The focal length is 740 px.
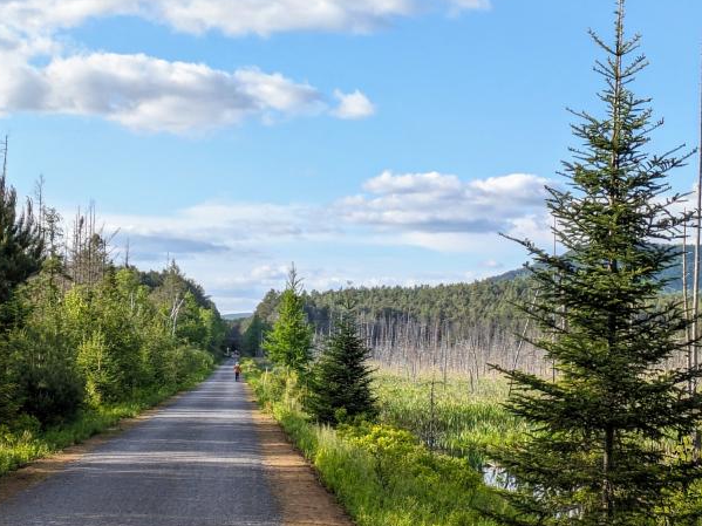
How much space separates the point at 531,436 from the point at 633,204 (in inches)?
131

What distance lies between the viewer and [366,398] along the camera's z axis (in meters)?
24.8

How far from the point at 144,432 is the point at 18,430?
3880mm

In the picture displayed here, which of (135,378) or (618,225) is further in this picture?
(135,378)

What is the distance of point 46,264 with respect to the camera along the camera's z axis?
18748mm

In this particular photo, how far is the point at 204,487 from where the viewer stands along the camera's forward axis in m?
12.8

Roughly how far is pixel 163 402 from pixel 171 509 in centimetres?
2448

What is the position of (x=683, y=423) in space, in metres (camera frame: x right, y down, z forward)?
(3.84, 1.86, 8.72)

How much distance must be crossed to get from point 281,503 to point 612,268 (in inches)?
250

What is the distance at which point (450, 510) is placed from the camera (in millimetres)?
11519

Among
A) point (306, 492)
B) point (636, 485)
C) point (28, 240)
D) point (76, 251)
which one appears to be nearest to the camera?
point (636, 485)

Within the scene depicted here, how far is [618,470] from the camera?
8995 mm

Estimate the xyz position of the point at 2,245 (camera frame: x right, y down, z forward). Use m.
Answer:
(-7.25, -0.36, 15.06)

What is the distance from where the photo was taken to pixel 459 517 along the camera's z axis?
10.0 meters

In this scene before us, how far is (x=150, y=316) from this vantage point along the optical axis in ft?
161

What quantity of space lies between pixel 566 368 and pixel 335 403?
15547 mm

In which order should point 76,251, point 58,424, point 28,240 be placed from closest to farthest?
point 28,240
point 58,424
point 76,251

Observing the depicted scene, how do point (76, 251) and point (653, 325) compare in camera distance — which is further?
point (76, 251)

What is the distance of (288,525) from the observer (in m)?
10.3

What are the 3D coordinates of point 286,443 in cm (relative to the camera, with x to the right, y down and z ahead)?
(-178, 498, 2020)

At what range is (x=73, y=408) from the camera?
69.3 ft

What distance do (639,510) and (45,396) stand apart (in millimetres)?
16344

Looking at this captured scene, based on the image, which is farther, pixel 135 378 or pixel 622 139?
pixel 135 378
